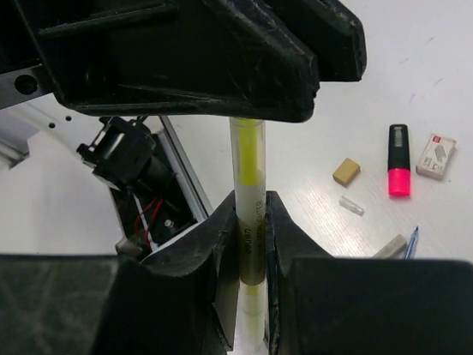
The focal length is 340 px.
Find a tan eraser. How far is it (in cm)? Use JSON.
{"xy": [350, 168], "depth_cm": 44.9}
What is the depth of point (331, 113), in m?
0.517
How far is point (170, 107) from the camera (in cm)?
9.2
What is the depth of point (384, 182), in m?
0.438
